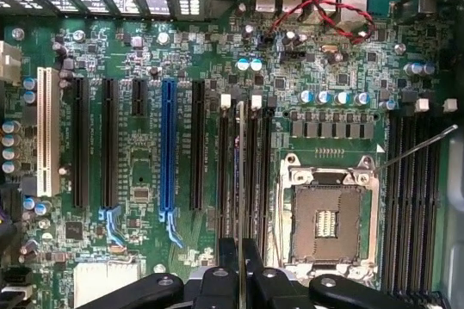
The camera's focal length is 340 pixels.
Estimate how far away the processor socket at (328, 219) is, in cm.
25.7
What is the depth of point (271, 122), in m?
0.237
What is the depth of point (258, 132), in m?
0.242
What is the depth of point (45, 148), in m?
0.225
